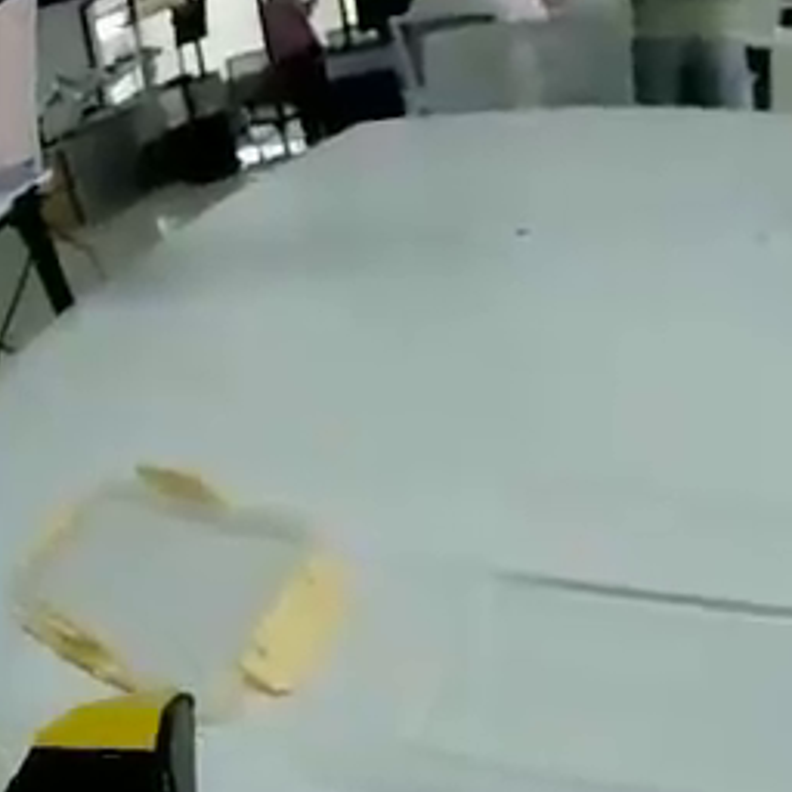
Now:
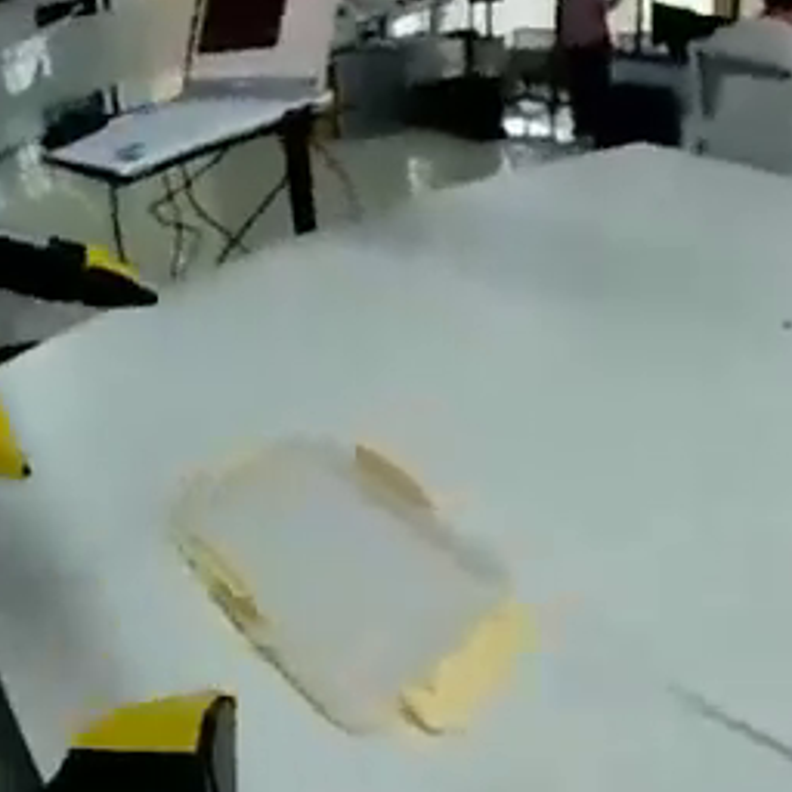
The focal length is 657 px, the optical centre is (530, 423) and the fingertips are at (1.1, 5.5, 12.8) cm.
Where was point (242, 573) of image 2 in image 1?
[79, 619]
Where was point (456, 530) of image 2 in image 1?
[245, 508]
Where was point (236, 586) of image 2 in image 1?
[76, 631]
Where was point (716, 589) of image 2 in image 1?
[512, 479]
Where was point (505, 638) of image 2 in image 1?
[324, 589]
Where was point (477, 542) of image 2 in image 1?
[268, 512]
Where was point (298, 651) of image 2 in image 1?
[142, 668]
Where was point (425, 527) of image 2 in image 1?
[225, 519]
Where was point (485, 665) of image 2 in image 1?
[309, 616]
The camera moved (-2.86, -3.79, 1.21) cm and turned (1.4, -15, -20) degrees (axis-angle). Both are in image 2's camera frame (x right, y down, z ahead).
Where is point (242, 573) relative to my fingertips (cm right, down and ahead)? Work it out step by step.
Match in image 1: (79, 619)
Lens distortion: too large to triangulate
Estimated depth ≈ 29.5 cm
Right of the camera ≈ -14.2 cm
Down from the camera ≈ 7.4 cm
Offset = (right, down, depth) - fingertips = (-14.2, 7.4, 29.5) - (1.1, 5.5, 12.8) = (-15.3, 1.9, 16.7) cm
Would closing now pinch that exact spot? no
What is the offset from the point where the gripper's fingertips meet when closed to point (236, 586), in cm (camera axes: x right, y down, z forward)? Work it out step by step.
Match in image 1: (76, 631)
Lens distortion: too large to triangulate
Estimated depth ≈ 25.4 cm
Right of the camera ≈ -12.5 cm
Down from the camera ≈ 7.0 cm
Offset = (right, down, depth) - fingertips = (-12.5, 7.0, 25.4) - (1.1, 5.5, 12.8) = (-13.6, 1.5, 12.6) cm
Would closing now pinch that exact spot? no
